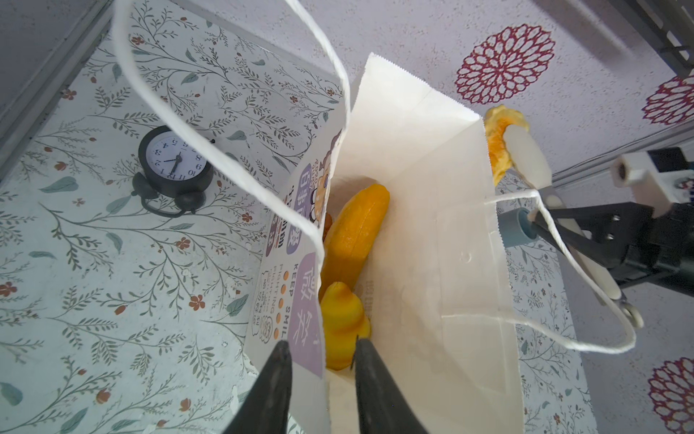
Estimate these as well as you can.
Question: How much approach distance remains between the fingertips and the black alarm clock, in m?
Answer: About 0.256 m

Question: How much approach distance remains between the fingertips and the paper bag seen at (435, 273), in m?
Answer: About 0.092 m

Question: is the black alarm clock more right than the gripper fingers
Answer: No

Question: Work out how far left or right the paper bag is from the claw. Report lengths in m.
Answer: Right by 0.089 m

